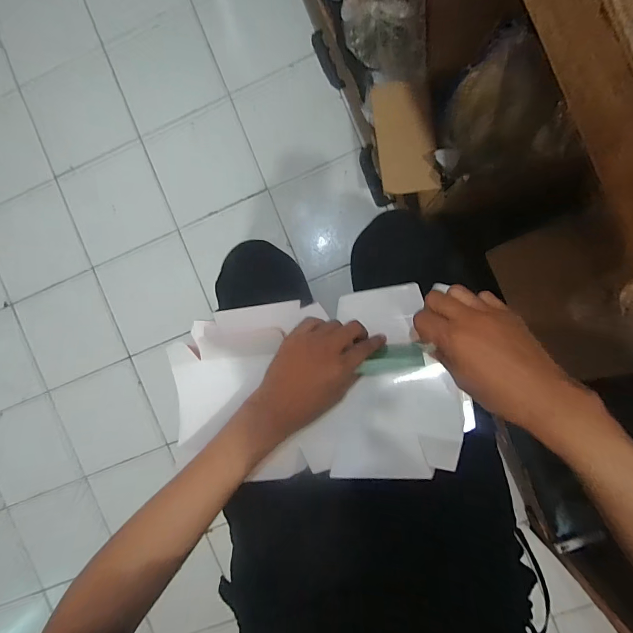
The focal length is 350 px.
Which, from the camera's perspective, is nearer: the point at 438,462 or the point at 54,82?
the point at 438,462

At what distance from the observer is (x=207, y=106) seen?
3.445 ft

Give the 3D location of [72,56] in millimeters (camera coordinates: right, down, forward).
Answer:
(-769, -819, 1095)

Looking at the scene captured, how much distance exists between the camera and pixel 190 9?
1.045 meters

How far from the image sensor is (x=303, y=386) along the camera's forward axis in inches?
13.90

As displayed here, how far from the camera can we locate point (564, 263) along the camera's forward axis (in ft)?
2.077

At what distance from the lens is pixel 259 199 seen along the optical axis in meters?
1.045

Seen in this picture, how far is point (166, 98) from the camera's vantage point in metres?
1.068

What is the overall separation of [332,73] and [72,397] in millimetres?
1295

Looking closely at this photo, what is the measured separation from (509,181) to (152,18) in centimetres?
115.9

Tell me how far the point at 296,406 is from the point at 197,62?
1156 millimetres

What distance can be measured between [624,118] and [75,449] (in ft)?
4.837

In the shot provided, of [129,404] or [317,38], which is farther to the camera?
[129,404]

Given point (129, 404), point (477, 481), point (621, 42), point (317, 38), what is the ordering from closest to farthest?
1. point (621, 42)
2. point (477, 481)
3. point (317, 38)
4. point (129, 404)

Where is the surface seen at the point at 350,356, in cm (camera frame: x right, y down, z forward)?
(3.5, 4.1, 36.2)

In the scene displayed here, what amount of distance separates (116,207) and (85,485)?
0.907 metres

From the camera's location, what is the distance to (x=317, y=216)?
3.411ft

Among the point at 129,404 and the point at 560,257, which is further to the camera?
the point at 129,404

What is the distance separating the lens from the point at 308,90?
3.347 feet

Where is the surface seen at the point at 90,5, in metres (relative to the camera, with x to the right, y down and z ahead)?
(-0.714, -0.982, 1.100)

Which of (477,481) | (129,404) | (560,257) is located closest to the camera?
(477,481)

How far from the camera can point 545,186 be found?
2.114ft

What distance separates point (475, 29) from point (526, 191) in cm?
29.8
